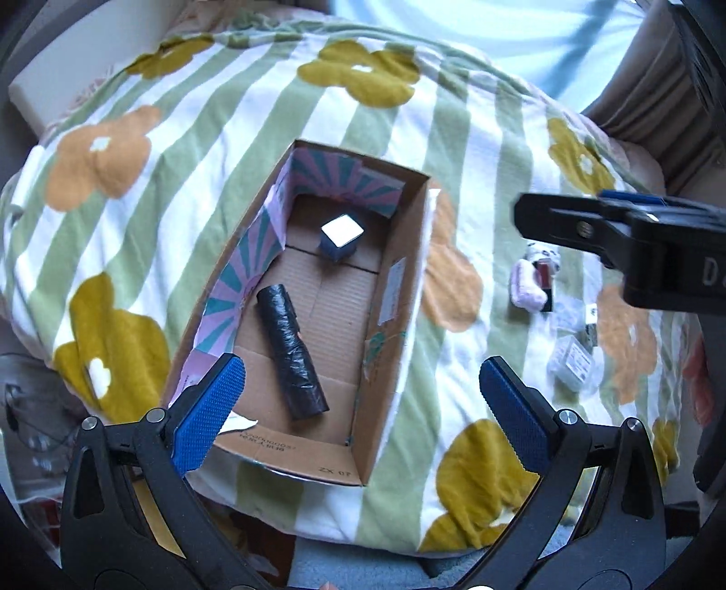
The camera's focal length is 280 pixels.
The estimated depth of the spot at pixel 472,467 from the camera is 0.270 m.
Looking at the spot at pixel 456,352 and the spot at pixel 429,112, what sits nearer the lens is the spot at pixel 456,352.
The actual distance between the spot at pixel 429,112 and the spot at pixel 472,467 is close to 0.582 m.
